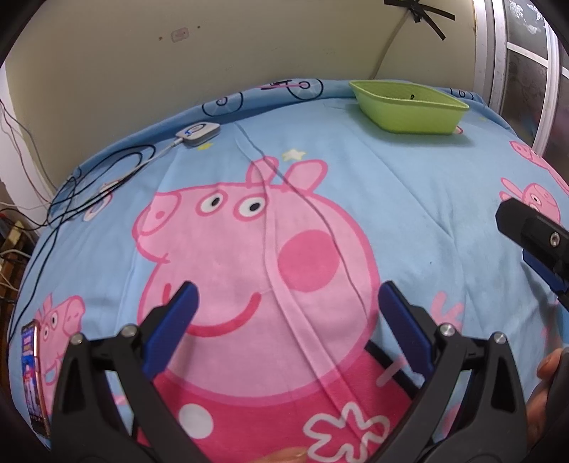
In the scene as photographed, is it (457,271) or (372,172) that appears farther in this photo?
(372,172)

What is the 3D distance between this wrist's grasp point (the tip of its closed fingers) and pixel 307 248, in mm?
33

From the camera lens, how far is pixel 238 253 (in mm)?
159

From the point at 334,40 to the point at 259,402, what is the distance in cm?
52.3

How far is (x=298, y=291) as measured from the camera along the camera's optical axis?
13.1 centimetres

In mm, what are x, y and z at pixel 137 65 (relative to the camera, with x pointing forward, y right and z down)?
(265, -295, -315)

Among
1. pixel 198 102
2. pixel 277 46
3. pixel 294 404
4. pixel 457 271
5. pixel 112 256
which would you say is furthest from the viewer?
pixel 198 102

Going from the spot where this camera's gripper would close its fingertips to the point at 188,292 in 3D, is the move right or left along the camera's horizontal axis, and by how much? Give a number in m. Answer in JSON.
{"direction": "left", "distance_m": 0.051}

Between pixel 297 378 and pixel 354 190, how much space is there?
0.15 meters

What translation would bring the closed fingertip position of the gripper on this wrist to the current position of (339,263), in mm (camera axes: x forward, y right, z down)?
(10, 34, -10)

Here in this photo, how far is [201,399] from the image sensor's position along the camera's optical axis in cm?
8.9

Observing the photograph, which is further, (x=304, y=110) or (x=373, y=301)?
(x=304, y=110)

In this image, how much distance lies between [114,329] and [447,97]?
0.54m

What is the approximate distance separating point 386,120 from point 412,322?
270mm

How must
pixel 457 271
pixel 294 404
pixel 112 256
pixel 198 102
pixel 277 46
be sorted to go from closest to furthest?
pixel 294 404, pixel 457 271, pixel 112 256, pixel 277 46, pixel 198 102

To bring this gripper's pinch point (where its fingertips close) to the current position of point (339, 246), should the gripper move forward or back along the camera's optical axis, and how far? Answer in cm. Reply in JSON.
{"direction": "forward", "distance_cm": 1.9}

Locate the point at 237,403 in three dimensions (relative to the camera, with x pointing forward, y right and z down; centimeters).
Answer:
(8.8, -2.7, 9.6)

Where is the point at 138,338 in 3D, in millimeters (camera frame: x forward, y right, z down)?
(60, -55, 42)

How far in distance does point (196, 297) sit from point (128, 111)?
1.490 feet

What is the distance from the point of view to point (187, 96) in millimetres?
347

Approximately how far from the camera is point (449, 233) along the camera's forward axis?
13.8 centimetres

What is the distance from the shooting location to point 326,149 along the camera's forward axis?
24.3cm

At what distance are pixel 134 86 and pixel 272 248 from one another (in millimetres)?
443

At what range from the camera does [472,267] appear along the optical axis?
11.5 centimetres

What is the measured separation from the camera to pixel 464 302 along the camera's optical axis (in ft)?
0.33

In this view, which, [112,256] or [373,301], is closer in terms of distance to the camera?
[373,301]

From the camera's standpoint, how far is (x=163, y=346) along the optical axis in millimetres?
70
